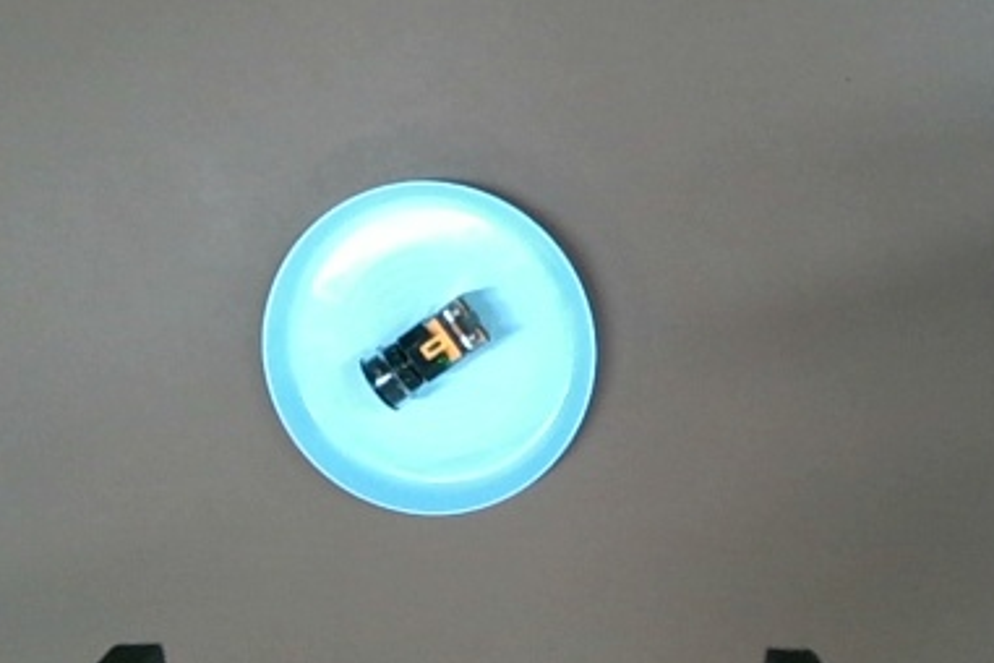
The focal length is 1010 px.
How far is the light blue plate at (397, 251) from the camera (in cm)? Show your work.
Real size ≈ 18.4 cm
Opposite edges: (264, 347), (596, 347)
Apparent size = 596 − 264 = 332 px
Distance from the camera = focal length × real size / apparent size = 1010 × 18.4 / 332 = 56.0 cm
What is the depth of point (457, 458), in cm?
57.5
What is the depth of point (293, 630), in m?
0.61
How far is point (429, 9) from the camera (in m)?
0.54
